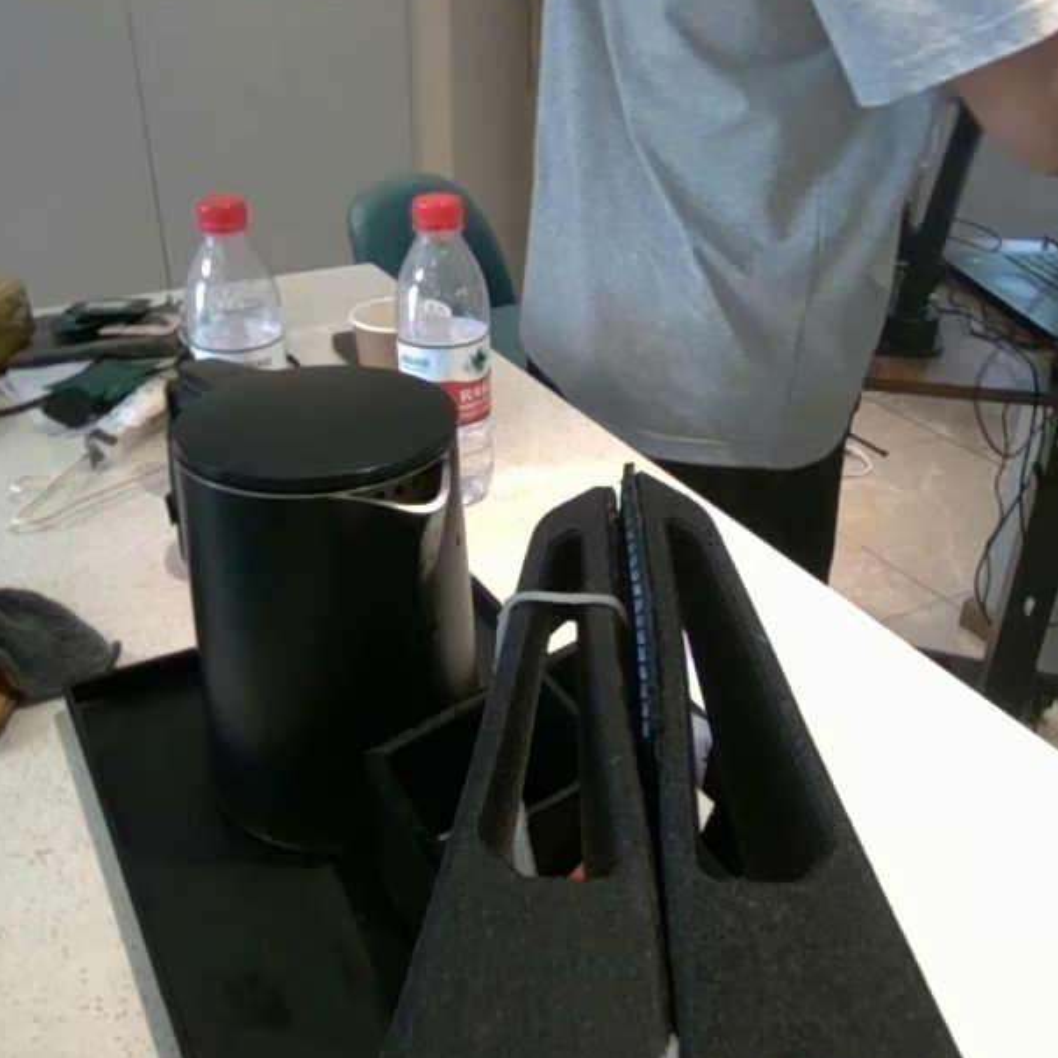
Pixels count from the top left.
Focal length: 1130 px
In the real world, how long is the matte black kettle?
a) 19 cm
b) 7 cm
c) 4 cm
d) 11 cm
a) 19 cm
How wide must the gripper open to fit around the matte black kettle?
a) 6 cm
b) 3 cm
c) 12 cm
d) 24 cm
c) 12 cm
